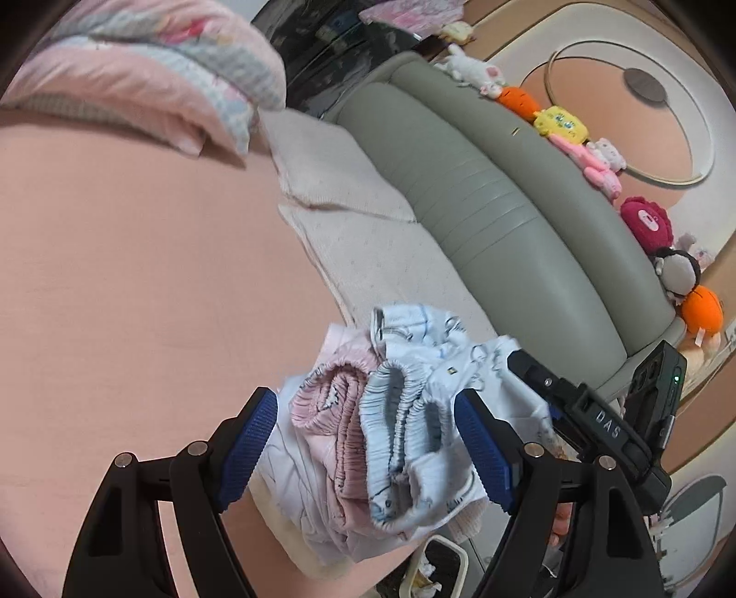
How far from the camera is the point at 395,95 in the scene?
3.167 feet

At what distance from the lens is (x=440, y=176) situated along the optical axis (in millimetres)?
808

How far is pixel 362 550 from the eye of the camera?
14.5 centimetres

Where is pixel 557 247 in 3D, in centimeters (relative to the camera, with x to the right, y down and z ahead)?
(53.4, -18.5, 63.4)

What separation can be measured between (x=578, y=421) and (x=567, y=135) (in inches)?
38.00

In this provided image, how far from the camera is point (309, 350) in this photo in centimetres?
40.1

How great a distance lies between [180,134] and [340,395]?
627 mm

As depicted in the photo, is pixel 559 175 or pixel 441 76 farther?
pixel 441 76

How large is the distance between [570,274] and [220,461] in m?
0.818

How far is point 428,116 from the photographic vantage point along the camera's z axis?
0.882 meters

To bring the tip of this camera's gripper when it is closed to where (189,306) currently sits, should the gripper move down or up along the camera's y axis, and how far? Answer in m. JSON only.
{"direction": "up", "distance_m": 0.045}

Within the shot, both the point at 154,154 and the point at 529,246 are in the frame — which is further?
the point at 529,246

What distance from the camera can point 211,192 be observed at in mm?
445

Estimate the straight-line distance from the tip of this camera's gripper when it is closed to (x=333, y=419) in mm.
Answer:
41

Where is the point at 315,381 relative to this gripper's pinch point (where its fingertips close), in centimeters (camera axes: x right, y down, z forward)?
(-2.9, 0.6, 3.5)

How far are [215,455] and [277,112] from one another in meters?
1.105

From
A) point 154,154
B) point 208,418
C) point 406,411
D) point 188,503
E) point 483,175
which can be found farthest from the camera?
point 483,175

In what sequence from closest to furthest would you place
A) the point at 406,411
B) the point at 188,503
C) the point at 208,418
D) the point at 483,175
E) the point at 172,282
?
the point at 188,503 < the point at 406,411 < the point at 208,418 < the point at 172,282 < the point at 483,175

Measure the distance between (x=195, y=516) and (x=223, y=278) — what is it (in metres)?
0.373

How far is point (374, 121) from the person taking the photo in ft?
3.239

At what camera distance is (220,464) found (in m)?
0.068

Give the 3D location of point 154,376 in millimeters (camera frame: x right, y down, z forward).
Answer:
(-221, 65, 233)

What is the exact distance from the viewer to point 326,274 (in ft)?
1.721

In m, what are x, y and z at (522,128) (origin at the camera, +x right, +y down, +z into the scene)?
(0.524, -0.614, 0.674)

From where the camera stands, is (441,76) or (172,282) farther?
(441,76)

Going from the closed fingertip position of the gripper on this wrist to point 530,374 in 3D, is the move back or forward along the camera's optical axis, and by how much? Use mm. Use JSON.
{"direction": "forward", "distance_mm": 44}

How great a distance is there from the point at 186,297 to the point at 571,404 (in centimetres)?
40.6
